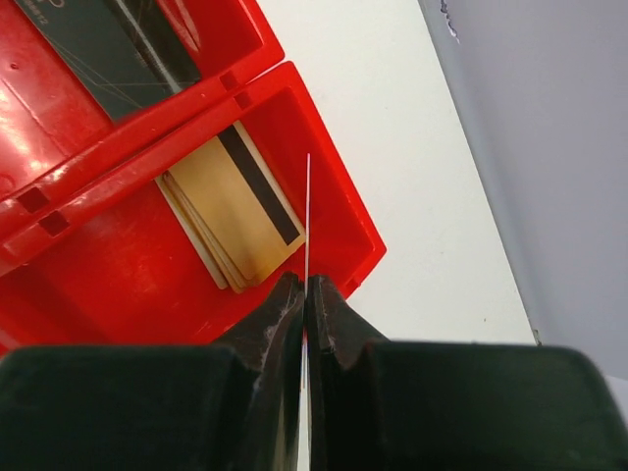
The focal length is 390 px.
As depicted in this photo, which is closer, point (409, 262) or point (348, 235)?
point (348, 235)

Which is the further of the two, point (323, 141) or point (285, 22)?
point (285, 22)

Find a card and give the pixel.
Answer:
(308, 216)

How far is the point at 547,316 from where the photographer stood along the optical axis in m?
0.500

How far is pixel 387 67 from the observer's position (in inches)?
13.02

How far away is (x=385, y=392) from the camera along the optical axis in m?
0.030

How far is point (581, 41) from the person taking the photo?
1.009 feet

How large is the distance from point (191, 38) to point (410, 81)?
0.211m

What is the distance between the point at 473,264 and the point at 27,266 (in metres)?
0.395

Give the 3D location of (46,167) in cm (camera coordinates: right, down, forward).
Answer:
(-13.1, -3.2, 18.9)

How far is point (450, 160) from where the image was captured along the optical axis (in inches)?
15.29

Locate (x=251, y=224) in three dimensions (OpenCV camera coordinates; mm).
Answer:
(-36, -5, 234)

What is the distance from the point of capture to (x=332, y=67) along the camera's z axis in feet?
0.974

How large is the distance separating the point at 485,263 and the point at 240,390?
44.6cm

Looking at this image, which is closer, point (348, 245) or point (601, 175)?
point (348, 245)

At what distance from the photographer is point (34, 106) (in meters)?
0.185

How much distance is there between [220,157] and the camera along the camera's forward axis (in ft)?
0.719

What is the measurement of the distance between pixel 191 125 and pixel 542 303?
0.502 metres
